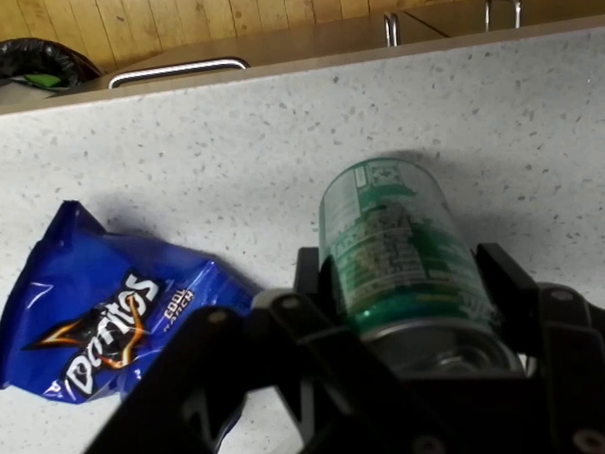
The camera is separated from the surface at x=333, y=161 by 218 mm.
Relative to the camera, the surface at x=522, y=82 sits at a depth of 194 mm.
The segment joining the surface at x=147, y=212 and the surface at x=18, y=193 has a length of 67 mm.
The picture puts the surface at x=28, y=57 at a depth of 607 mm.
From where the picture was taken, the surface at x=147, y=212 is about 240 mm away.
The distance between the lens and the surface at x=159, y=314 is 240 mm.
